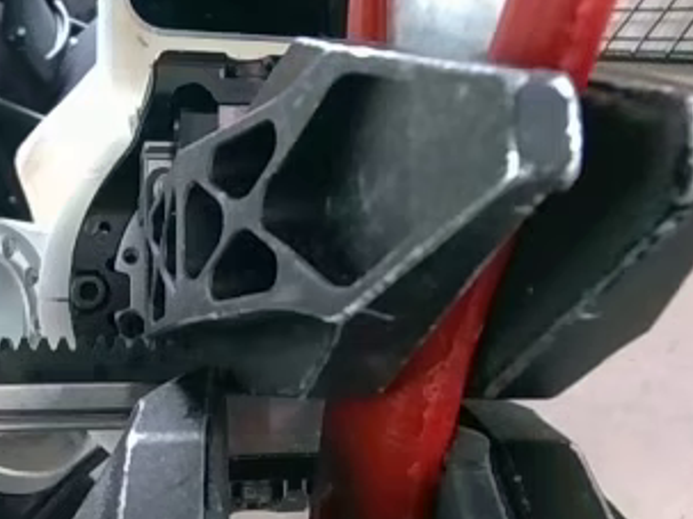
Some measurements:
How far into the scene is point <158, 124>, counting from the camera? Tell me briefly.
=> Close to 0.133 meters.
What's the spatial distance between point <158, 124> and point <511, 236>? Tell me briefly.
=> Best guess: 0.079 meters.
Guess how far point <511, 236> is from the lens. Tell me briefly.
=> Somewhere near 0.068 meters.
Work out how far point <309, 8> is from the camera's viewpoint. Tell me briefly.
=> 0.144 meters.
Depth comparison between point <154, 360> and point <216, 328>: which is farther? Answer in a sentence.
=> I think point <154, 360>.
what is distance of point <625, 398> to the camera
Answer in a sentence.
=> It's roughly 0.225 meters from the lens.
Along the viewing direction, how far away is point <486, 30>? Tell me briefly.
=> Roughly 0.065 meters from the viewpoint.
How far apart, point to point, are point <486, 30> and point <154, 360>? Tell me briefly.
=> 0.068 meters
